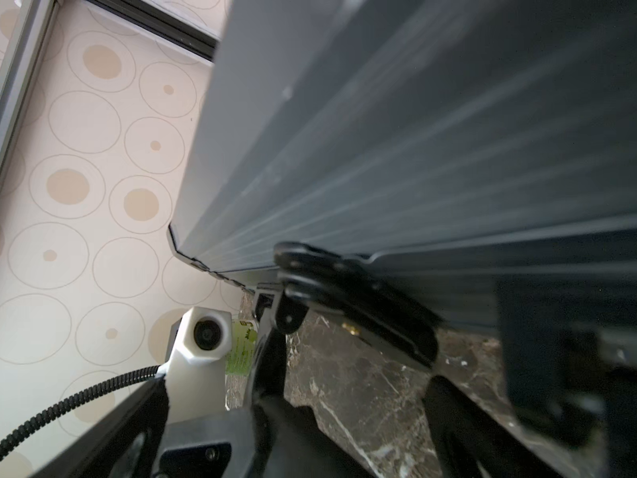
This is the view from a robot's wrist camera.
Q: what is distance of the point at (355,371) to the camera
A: 8.4 inches
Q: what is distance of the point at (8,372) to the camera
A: 14.8 inches
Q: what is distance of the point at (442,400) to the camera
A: 3.4 inches
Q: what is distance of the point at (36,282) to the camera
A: 15.7 inches
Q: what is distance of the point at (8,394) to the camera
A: 14.8 inches
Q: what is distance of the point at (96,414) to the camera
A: 17.2 inches
